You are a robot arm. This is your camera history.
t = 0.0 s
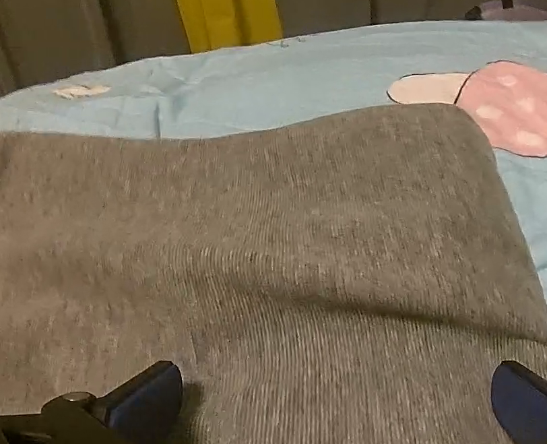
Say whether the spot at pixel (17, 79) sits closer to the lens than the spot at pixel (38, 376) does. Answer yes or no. no
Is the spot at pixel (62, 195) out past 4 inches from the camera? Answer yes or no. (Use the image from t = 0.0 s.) yes
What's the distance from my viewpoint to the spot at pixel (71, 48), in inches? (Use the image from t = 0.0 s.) 44.2 inches
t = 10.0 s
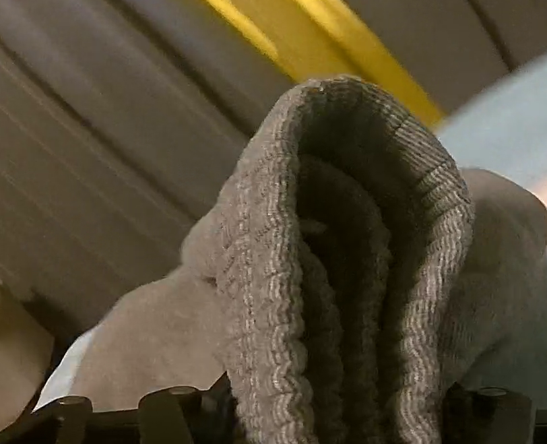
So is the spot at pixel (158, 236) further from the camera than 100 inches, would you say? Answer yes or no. no
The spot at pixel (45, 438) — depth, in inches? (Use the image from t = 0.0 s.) 3.0 inches
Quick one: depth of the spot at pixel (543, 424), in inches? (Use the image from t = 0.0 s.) 3.5 inches
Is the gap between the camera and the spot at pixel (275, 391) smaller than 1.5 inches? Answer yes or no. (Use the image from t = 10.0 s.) no
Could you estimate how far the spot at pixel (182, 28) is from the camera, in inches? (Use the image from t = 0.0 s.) 44.1 inches
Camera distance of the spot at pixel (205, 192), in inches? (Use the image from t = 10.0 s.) 53.7 inches
